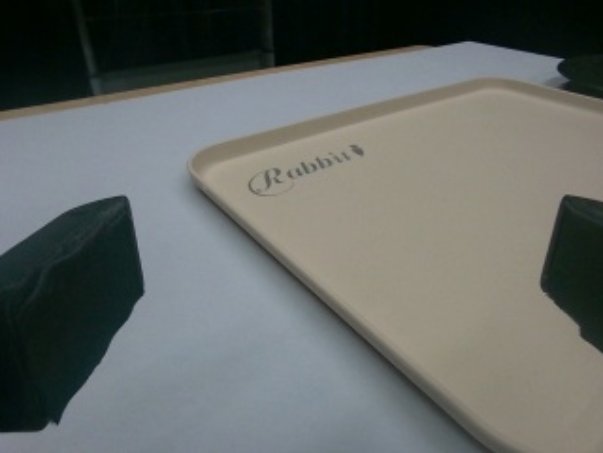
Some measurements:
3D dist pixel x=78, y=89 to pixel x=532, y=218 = 170 centimetres.
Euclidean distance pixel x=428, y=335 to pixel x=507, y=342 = 3 centimetres.
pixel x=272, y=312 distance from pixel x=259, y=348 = 2 centimetres.
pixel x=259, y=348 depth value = 16 centimetres.
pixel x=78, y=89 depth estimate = 154 centimetres.
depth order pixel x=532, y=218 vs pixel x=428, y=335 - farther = Pixel x=532, y=218.
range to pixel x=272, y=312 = 18 centimetres.
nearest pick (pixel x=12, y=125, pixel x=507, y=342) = Pixel x=507, y=342.
